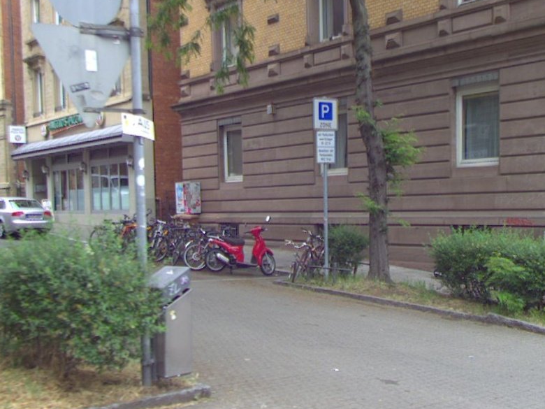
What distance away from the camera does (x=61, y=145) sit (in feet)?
99.2

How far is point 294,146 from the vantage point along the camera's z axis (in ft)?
66.0

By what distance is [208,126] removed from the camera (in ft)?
76.1

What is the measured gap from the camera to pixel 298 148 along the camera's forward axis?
19958 millimetres

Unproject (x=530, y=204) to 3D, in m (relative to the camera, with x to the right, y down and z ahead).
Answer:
(5.43, 0.01, 14.83)

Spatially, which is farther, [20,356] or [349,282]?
[349,282]

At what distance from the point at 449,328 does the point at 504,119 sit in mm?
6873

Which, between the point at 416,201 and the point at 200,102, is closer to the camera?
the point at 416,201

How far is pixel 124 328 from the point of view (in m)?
5.12

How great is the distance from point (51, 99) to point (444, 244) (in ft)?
81.3

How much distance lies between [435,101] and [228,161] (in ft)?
27.3

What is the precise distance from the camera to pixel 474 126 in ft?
54.2

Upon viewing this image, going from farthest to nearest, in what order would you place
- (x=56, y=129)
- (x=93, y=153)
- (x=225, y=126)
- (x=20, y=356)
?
(x=56, y=129), (x=93, y=153), (x=225, y=126), (x=20, y=356)

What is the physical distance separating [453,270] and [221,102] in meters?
12.4

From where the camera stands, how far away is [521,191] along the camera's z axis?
14.9 metres

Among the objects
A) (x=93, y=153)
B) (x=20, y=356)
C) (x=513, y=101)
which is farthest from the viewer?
(x=93, y=153)

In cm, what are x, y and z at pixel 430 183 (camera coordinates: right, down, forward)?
(374, -46, 1668)

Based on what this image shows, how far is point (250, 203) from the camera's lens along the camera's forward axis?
71.0 feet

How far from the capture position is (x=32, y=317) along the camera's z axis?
501 cm

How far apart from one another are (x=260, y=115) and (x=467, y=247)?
10689mm

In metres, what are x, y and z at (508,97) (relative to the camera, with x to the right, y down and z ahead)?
(5.04, -2.19, 15.15)

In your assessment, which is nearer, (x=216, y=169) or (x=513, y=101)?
(x=513, y=101)

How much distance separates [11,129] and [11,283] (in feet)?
101
